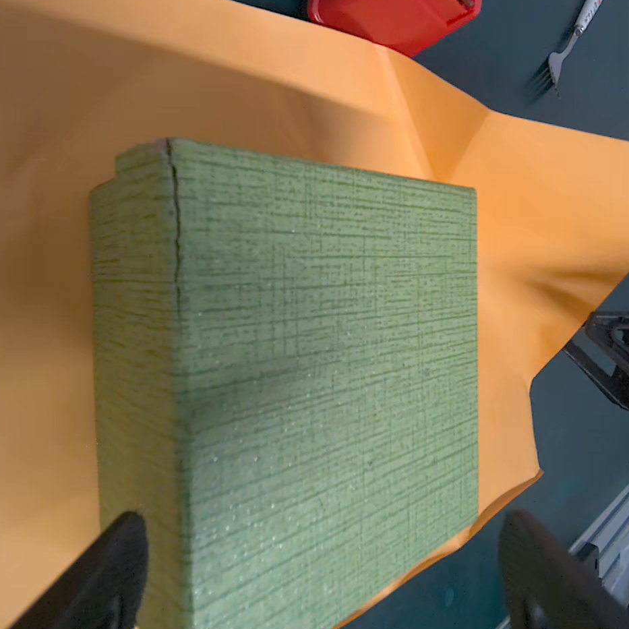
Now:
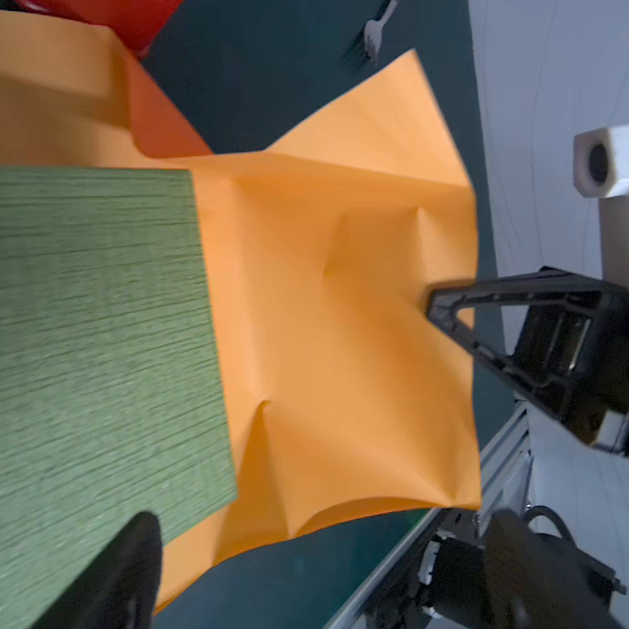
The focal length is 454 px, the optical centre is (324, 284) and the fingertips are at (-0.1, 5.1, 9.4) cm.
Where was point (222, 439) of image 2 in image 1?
[474, 459]
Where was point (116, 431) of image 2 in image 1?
[412, 435]
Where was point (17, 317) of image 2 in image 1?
[365, 313]
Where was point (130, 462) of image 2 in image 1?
[417, 467]
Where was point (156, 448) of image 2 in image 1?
[434, 457]
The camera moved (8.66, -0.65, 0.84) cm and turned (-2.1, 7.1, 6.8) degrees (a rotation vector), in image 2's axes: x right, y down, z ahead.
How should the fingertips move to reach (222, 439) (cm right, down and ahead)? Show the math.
Same point in image 1: (474, 459)
Lens distortion: small
With the camera's turn undone = (474, 459) rotated by (2.1, -7.1, -6.8) degrees = (430, 420)
Shift in x = 430 − 222 = 208 px
Pixels from centre = 430 − 324 = 106 px
Depth = (focal length × move right − pixels from centre × move ahead) / shift = (454 × 8.66 − 106 × 0.84) / 208 = (3931.64 − 89.04) / 208 = 3842.6 / 208 = 18.5 cm
Right of the camera ≈ -4.1 cm
Down from the camera ≈ 5.9 cm
Offset = (right, down, depth) − fingertips = (-4.1, 5.9, 18.5) − (-0.1, 5.1, 9.4) = (-4.0, 0.8, 9.1) cm
Would the fingertips close on that exact spot? no
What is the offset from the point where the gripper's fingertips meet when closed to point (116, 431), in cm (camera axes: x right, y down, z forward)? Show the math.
Same point in image 1: (412, 435)
Lens distortion: small
With the camera's turn undone = (412, 435) rotated by (2.1, -7.1, -6.8) degrees = (370, 406)
Shift in x = 370 − 116 = 254 px
Pixels from centre = 370 − 324 = 46 px
Depth = (focal length × move right − pixels from centre × move ahead) / shift = (454 × 8.66 − 46 × 0.84) / 254 = (3931.64 − 38.64) / 254 = 3893 / 254 = 15.3 cm
Right of the camera ≈ -7.0 cm
Down from the camera ≈ 4.7 cm
Offset = (right, down, depth) − fingertips = (-7.0, 4.7, 15.3) − (-0.1, 5.1, 9.4) = (-6.9, -0.4, 5.9) cm
Would the fingertips close on that exact spot? no
